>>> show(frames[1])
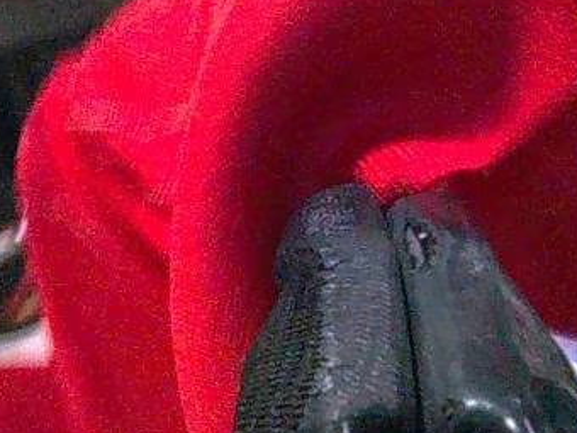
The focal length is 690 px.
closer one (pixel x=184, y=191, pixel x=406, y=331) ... pixel x=406, y=331
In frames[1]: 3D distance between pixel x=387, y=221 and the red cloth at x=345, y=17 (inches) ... 1
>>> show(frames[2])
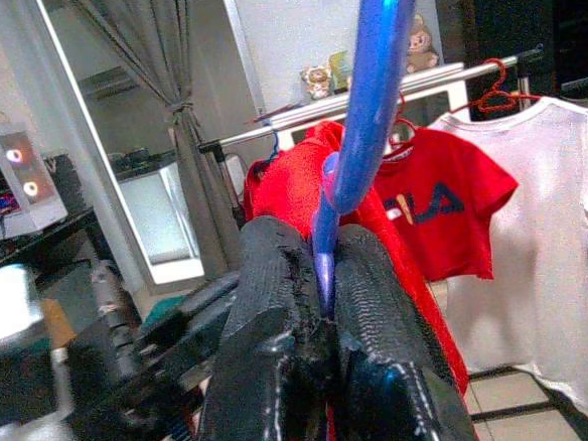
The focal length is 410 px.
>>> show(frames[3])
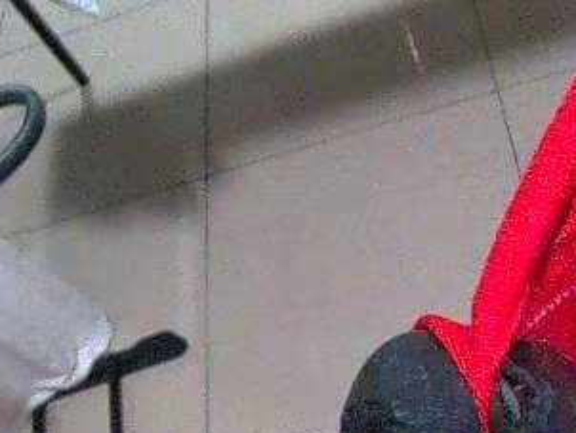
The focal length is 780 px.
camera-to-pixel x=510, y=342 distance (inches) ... 4
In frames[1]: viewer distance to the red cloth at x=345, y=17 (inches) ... 3
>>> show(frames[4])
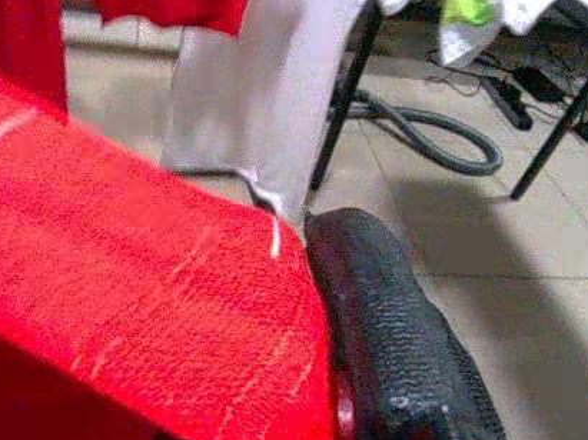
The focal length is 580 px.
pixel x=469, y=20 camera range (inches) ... 26
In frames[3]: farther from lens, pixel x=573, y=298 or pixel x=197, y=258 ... pixel x=197, y=258
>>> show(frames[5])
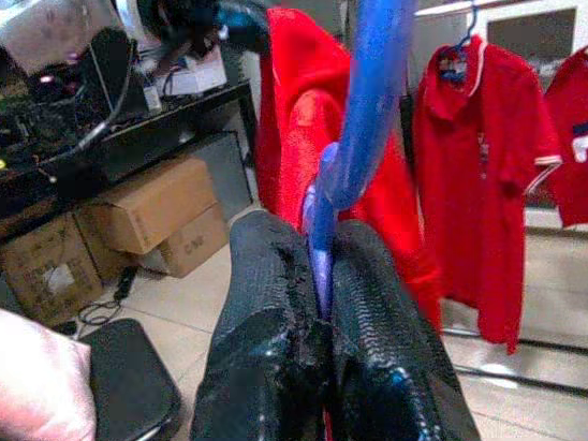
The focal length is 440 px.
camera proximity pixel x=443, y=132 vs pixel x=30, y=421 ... pixel x=30, y=421
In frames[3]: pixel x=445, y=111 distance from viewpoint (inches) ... 49
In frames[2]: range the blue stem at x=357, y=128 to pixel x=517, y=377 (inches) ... 51
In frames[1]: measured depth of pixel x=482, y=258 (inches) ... 3
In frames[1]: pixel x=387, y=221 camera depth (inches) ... 3
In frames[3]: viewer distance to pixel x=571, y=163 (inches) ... 4
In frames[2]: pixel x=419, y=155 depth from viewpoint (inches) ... 35
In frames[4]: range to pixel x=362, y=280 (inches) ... 3
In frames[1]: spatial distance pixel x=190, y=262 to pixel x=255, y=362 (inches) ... 1
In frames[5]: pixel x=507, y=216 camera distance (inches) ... 34
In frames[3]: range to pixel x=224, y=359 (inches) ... 46
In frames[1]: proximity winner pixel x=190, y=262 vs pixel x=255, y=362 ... pixel x=255, y=362
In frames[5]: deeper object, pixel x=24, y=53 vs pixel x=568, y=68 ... pixel x=568, y=68
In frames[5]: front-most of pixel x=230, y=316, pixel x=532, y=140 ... pixel x=230, y=316
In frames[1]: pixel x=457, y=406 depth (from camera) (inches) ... 2
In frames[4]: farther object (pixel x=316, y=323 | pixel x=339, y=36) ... pixel x=339, y=36
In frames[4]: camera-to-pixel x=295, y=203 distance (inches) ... 46
